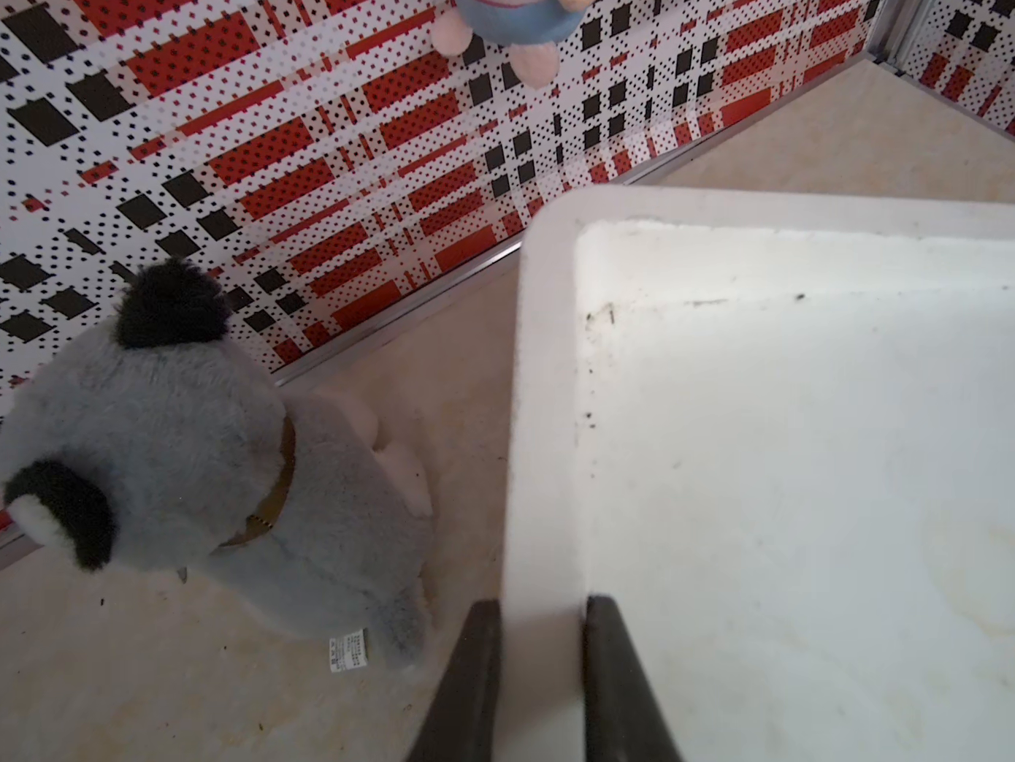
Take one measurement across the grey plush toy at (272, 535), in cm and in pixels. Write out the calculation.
True size ≈ 24.4 cm
Edges: (56, 353), (419, 659)
Size in pixels = √((419 - 56)² + (659 - 353)²) = 475 px
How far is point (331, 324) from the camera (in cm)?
50.4
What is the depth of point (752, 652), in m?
0.110
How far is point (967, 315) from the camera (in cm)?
15.7
